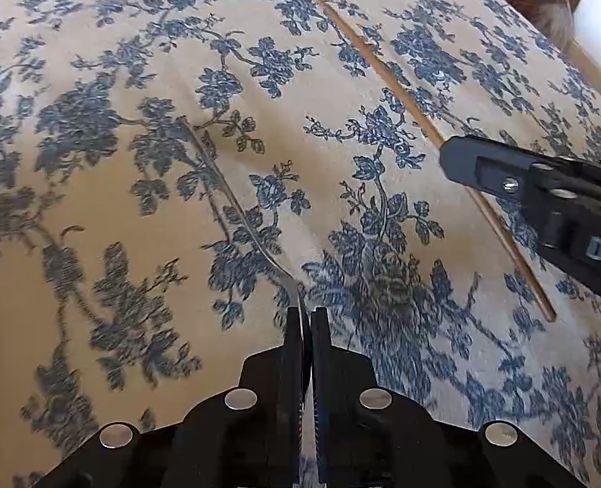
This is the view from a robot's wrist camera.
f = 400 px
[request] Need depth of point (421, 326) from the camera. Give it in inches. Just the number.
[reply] 6
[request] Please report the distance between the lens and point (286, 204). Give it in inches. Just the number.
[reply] 7
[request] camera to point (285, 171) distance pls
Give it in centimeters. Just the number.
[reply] 18
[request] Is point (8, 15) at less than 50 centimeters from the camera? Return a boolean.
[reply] True
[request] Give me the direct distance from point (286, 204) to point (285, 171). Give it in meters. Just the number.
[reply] 0.02
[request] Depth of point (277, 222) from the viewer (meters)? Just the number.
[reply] 0.17
